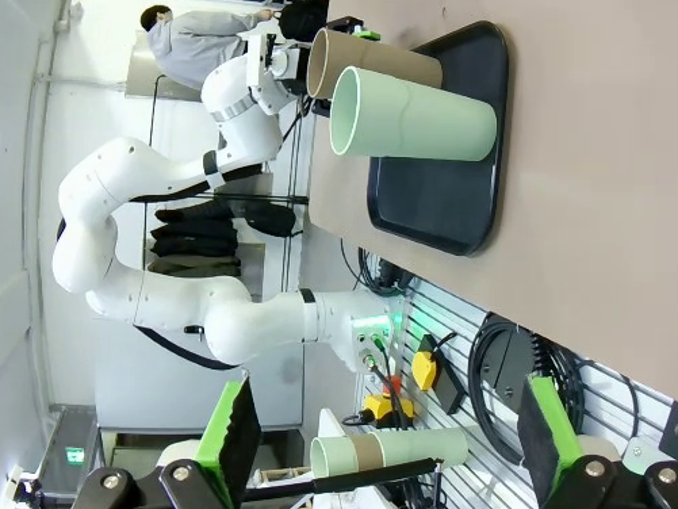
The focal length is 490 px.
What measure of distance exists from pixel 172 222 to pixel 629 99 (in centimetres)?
398.8

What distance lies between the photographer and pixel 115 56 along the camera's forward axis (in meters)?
3.839

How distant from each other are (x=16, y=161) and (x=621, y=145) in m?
4.119

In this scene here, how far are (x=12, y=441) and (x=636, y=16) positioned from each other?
423.4cm

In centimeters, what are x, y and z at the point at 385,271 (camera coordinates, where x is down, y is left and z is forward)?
(3.5, -9.5, 101.4)

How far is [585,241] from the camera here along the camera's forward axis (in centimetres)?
36.7

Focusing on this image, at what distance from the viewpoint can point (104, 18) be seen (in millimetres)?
3748

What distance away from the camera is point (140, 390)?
4.289 meters

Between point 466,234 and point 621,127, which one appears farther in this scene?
point 466,234

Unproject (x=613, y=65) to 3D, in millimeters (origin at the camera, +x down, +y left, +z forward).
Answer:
(-152, -217, 329)

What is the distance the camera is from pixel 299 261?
4630 millimetres

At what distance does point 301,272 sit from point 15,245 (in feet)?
8.538

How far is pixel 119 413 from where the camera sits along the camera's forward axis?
4.263 m

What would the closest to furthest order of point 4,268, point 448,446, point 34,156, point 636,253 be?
point 636,253
point 448,446
point 4,268
point 34,156

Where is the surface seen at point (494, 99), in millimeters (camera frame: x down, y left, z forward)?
(-165, -164, 486)

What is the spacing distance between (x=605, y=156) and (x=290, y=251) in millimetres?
4298

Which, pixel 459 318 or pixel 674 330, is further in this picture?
pixel 459 318

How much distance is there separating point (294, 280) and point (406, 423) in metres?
3.751

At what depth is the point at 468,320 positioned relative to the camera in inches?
30.52

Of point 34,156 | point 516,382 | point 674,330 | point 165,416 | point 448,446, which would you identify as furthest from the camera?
point 165,416

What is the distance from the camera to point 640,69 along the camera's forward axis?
0.995 ft

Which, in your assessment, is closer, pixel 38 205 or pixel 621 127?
pixel 621 127

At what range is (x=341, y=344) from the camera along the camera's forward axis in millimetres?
1019
